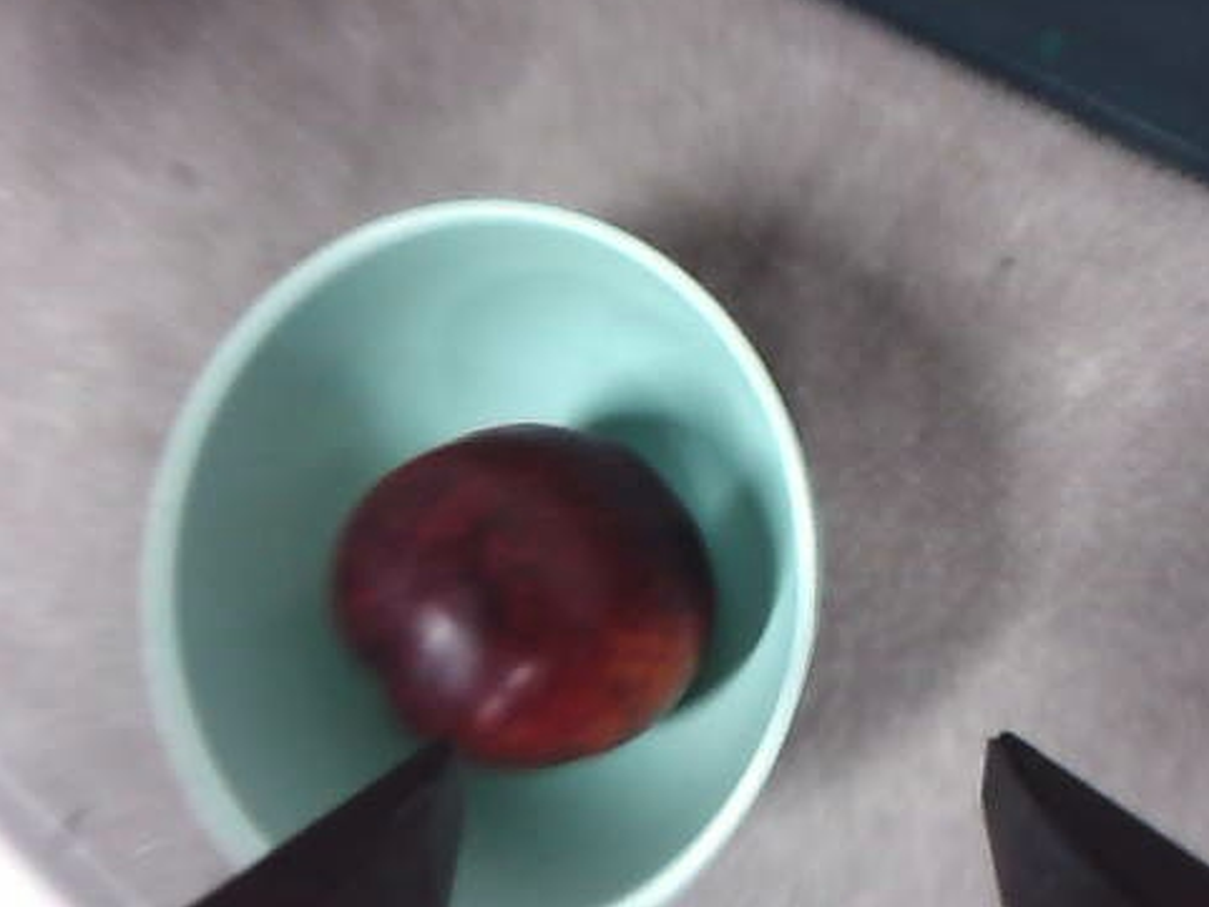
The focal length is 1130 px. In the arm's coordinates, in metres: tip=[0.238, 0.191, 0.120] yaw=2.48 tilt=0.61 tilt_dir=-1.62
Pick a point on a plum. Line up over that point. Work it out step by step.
Plum: pixel (526, 591)
Going straight down, the gripper lands at: (910, 721)
Gap right in the picture ≈ -0.048 m
Gap up in the picture ≈ 0.022 m
Picture right, in the arm's axes = (cos(yaw), sin(yaw)) = (cos(2.48), sin(2.48)) = (-0.789, 0.614)
Picture up, in the arm's axes = (-sin(yaw), cos(yaw)) = (-0.614, -0.789)
Move = gap right × picture right + gap up × picture up = -0.048 × (-0.789, 0.614) + 0.022 × (-0.614, -0.789) = (0.024, -0.047) m
Goal = tip + move = (0.238, 0.191) + (0.024, -0.047) = (0.262, 0.144) m
Distance to move = √(0.024² + (-0.047)²) = 0.053 m
Lined up before moving (within 0.02 m)? 0.053 ≥ 0.02, so no
